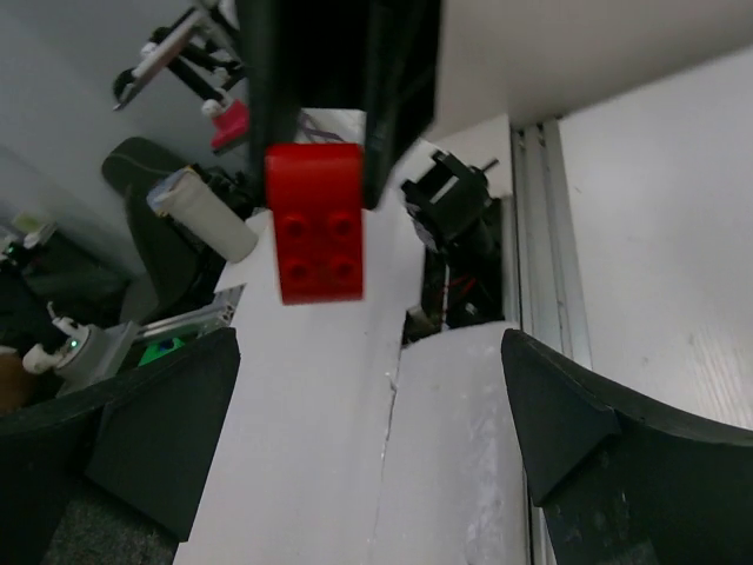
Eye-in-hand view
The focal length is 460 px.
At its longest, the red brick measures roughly 5.8 centimetres.
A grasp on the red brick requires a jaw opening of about 3.0 centimetres.
